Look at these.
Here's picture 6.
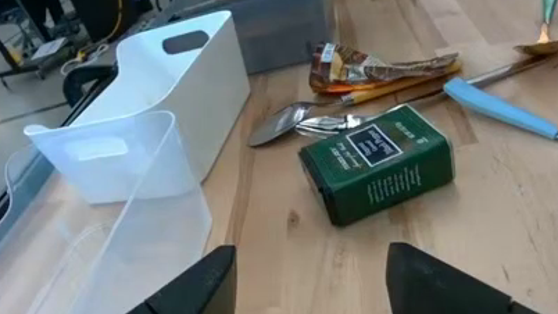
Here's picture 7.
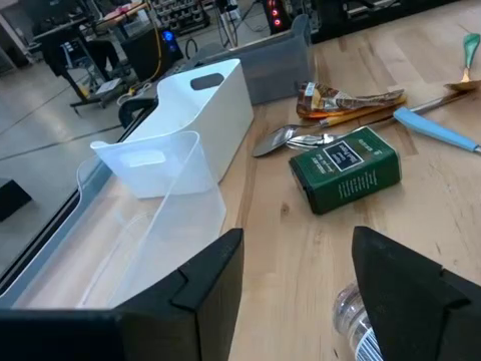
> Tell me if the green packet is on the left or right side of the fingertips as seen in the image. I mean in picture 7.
right
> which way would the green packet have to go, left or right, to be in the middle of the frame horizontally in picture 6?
left
